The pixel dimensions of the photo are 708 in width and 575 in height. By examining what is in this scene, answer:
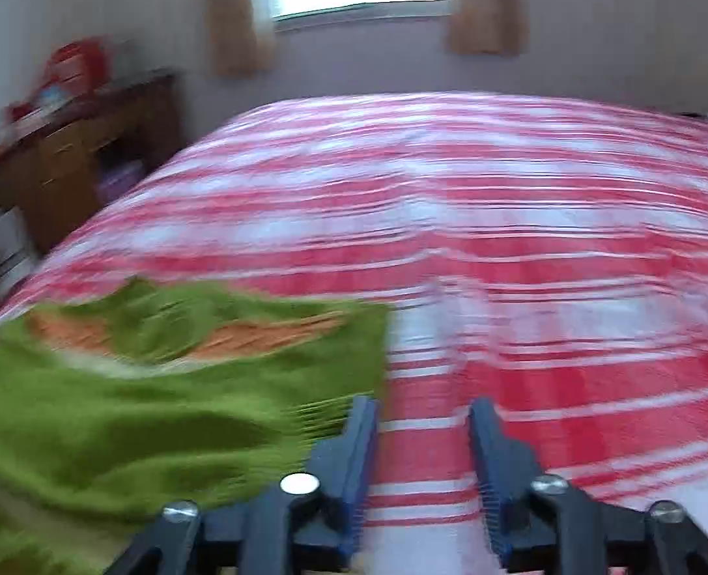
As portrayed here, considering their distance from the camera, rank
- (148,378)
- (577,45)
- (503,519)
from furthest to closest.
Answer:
(577,45) → (148,378) → (503,519)

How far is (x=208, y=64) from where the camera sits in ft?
5.635

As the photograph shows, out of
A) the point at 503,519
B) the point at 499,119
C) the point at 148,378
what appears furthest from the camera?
the point at 499,119

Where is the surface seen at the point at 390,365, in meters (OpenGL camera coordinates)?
(0.021, -0.046, -0.234)

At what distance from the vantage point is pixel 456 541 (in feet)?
0.475

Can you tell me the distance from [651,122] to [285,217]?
0.926 m

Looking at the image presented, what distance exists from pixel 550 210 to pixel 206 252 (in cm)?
33.8

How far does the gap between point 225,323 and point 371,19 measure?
1.839m

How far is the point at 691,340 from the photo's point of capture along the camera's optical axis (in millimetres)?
192

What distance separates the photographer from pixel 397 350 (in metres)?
0.243

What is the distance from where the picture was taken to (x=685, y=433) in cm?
14.7

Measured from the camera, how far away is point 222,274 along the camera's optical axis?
13.15 inches

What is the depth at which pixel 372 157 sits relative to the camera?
1.775ft

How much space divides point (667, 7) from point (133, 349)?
7.567ft

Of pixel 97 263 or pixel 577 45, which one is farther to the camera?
pixel 577 45

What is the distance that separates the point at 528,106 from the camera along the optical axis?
81.9 centimetres

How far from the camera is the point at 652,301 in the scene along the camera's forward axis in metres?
0.228

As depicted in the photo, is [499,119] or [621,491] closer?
[621,491]

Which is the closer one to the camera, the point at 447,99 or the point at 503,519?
the point at 503,519

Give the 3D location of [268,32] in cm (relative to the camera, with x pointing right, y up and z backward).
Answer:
(-47.3, 125.6, -167.2)

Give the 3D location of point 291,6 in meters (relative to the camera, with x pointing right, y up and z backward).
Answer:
(-0.376, 1.409, -1.646)

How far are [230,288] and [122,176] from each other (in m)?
1.759

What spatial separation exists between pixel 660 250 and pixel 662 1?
77.53 inches
